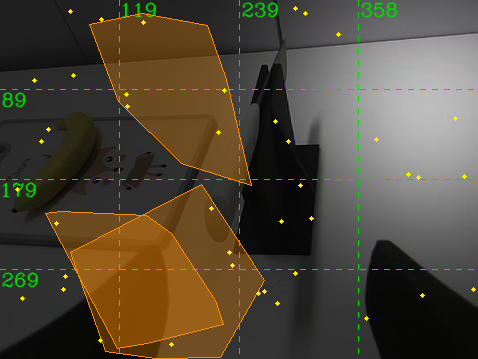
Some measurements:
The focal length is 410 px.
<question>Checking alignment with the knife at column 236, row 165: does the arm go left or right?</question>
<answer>From the hand's current position, the knife at column 236, row 165 is to the left.</answer>
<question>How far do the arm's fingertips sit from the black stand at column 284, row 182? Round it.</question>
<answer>Distance from the claw tips to the black stand at column 284, row 182 is estimated at 31cm.</answer>
